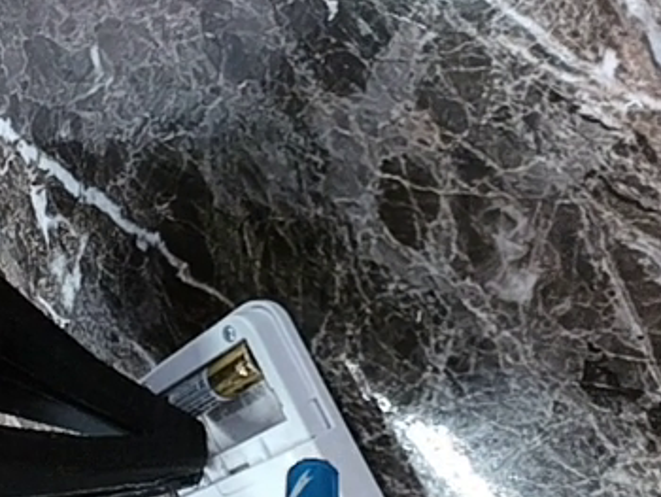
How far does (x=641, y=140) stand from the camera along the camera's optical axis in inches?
4.42

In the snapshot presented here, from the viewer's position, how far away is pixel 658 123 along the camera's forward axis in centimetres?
11.0

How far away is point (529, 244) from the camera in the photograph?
12.6 centimetres

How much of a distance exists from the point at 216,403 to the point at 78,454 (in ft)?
0.125

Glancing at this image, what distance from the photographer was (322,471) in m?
0.115

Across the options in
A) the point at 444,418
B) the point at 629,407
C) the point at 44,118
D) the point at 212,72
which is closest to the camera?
the point at 629,407

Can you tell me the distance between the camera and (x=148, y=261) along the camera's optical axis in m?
0.179

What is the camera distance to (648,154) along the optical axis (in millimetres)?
112

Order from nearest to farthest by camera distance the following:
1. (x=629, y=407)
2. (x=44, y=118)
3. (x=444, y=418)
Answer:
(x=629, y=407)
(x=444, y=418)
(x=44, y=118)

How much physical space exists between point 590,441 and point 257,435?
0.075 m

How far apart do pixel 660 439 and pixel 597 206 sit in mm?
49

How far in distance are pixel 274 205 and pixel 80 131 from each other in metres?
0.077

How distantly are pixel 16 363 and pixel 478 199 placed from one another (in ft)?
0.392

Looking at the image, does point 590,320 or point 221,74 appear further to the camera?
point 221,74

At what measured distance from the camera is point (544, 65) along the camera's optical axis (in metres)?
0.120

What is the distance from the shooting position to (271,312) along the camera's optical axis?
0.498 ft

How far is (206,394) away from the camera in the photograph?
156mm

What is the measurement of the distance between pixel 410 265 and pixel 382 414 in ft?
0.119

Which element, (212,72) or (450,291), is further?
(212,72)

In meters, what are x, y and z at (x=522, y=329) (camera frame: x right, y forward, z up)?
(0.039, 0.128, -0.016)

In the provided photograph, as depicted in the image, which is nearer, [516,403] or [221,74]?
[516,403]

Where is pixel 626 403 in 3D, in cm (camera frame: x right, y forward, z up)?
(6.0, 11.9, -3.1)

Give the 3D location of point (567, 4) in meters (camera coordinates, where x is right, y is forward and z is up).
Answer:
(0.047, 0.116, 0.048)
